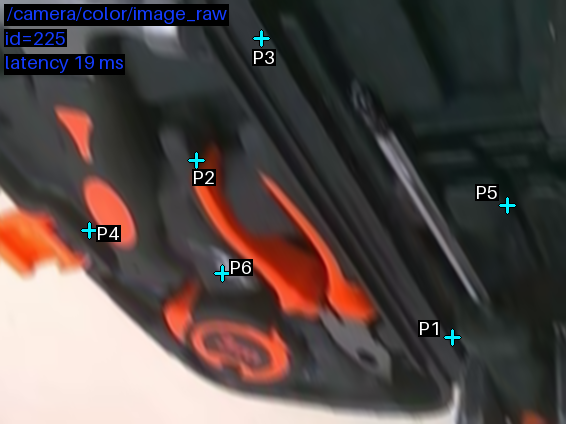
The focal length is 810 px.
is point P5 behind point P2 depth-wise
No.

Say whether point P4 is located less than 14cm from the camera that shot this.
No.

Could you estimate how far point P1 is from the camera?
29.4cm.

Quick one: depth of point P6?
32.7cm.

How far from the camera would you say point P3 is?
21.2cm.

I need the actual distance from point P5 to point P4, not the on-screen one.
17.7cm.

